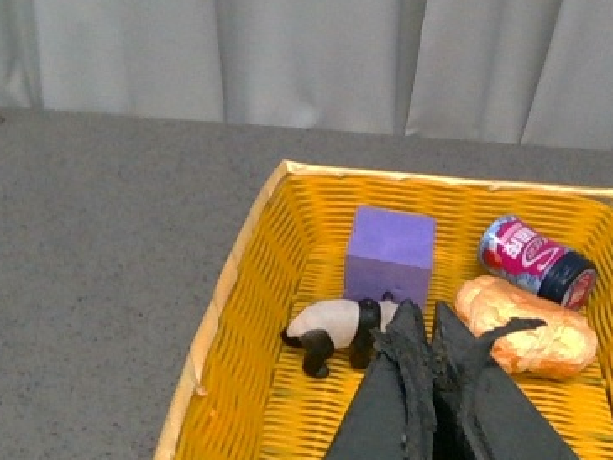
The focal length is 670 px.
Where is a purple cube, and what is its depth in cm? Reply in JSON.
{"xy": [392, 242], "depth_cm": 46.1}
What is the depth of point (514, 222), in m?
0.510
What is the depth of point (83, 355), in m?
0.456
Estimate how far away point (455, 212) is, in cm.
55.1
